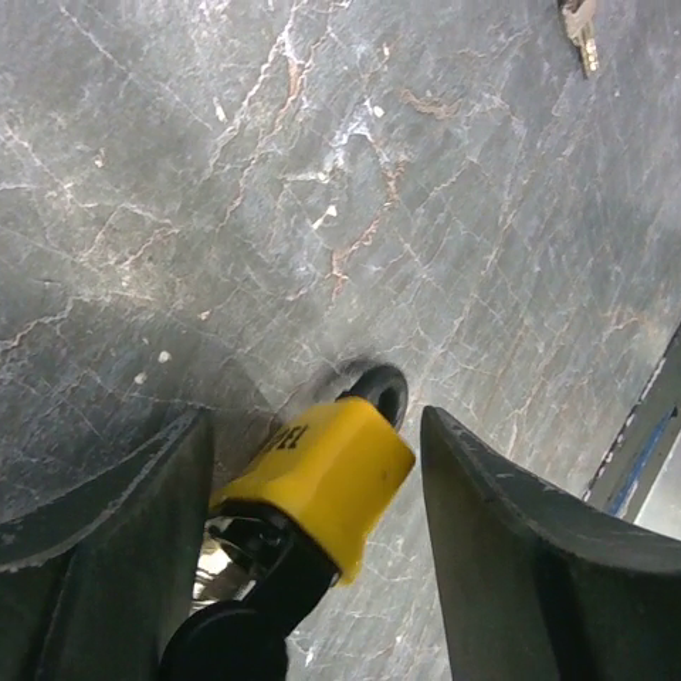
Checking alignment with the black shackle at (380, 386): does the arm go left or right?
For alignment with the black shackle at (380, 386), the direction of travel is right.

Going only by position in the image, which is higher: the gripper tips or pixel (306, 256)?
Pixel (306, 256) is higher in the image.

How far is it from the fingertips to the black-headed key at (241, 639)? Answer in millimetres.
Right now, the black-headed key at (241, 639) is 53 mm from the gripper tips.

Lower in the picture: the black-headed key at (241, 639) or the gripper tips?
The black-headed key at (241, 639) is lower in the picture.

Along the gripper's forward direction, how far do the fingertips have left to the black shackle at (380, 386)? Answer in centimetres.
To be level with the black shackle at (380, 386), the gripper must still advance 2.7 cm.

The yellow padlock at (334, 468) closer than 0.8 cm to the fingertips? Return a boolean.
false

